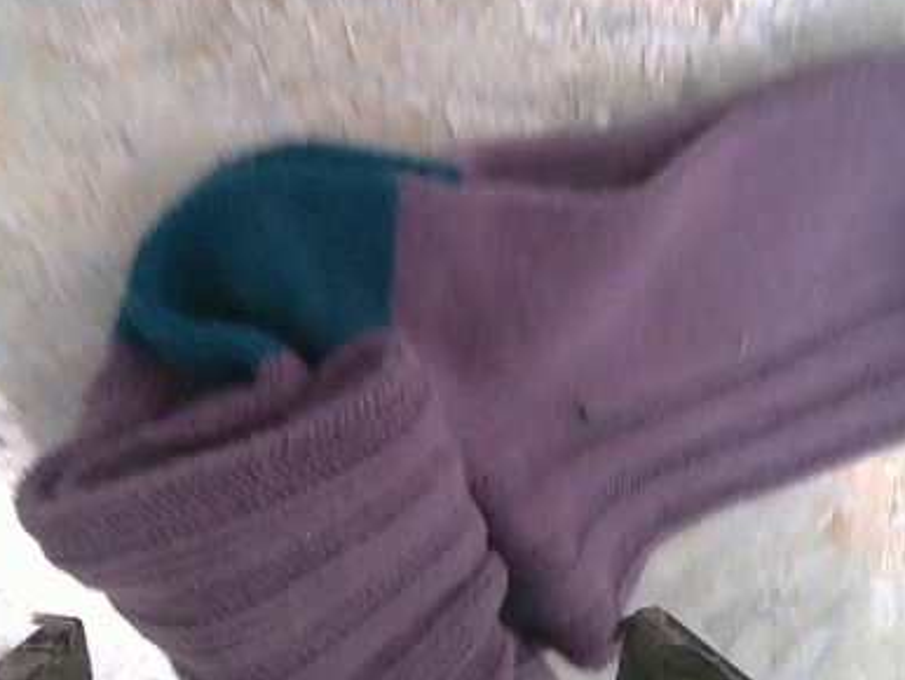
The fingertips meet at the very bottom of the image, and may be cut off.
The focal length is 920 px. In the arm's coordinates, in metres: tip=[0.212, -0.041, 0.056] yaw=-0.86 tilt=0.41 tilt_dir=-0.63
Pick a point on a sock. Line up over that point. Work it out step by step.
Sock: pixel (409, 402)
Where the gripper would land: (288, 558)
Error right in the picture ≈ 0.019 m
Error up in the picture ≈ 0.016 m
Picture right, in the arm's axes = (cos(yaw), sin(yaw)) = (cos(-0.86), sin(-0.86)) = (0.652, -0.758)
Picture up, in the arm's axes = (-sin(yaw), cos(yaw)) = (0.758, 0.652)
Move = error right × picture right + error up × picture up = 0.019 × (0.652, -0.758) + 0.016 × (0.758, 0.652) = (0.025, -0.004) m
Goal = tip + move = (0.212, -0.041) + (0.025, -0.004) = (0.237, -0.045) m
Length of the move = √(0.025² + (-0.004)²) = 0.025 m
Lined up before moving (within 0.02 m)? 0.025 ≥ 0.02, so no
